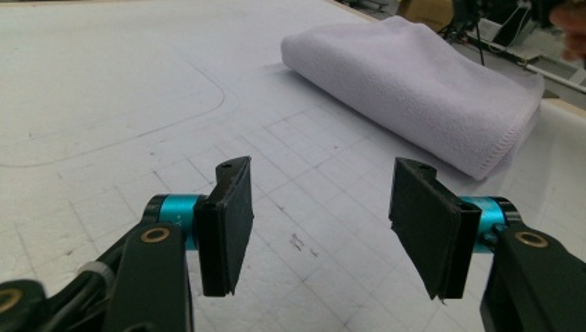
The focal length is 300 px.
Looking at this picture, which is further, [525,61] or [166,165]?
[525,61]

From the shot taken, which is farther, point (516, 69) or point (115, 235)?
point (516, 69)

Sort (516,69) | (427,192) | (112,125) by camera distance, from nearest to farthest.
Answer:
1. (427,192)
2. (112,125)
3. (516,69)

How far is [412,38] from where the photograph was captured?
288 millimetres

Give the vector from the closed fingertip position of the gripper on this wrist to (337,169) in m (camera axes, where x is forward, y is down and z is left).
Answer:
(0.077, -0.005, -0.019)

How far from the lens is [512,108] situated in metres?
0.202

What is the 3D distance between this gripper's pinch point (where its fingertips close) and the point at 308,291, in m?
0.048

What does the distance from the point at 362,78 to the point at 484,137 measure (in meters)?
0.092

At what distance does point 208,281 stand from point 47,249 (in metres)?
0.093

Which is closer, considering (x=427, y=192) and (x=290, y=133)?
(x=427, y=192)

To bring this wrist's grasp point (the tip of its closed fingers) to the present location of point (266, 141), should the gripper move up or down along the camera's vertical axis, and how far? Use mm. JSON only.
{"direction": "up", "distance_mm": 23}

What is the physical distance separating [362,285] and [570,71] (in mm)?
3683

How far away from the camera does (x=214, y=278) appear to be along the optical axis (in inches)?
2.77

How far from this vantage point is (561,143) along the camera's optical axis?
0.280 meters

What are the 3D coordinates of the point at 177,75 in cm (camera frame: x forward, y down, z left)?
(23.8, -7.2, 9.2)

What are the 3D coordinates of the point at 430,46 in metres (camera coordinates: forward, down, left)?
(0.279, -0.112, -0.128)

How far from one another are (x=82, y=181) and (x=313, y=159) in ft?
0.413

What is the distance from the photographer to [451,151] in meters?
0.197

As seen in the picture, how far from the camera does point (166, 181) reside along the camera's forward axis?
157mm

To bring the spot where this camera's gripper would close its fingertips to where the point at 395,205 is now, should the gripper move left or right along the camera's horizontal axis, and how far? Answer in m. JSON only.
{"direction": "right", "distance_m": 0.025}

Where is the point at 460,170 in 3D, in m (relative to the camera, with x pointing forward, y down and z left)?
(0.202, 0.003, -0.114)

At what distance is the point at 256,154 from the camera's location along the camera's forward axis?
0.187 metres

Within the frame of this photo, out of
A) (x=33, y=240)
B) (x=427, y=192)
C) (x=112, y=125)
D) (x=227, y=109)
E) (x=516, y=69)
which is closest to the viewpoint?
(x=427, y=192)

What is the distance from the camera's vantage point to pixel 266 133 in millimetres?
204

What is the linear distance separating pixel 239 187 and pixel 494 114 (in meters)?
0.182

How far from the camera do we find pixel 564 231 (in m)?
0.189

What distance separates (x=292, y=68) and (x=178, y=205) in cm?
22.3
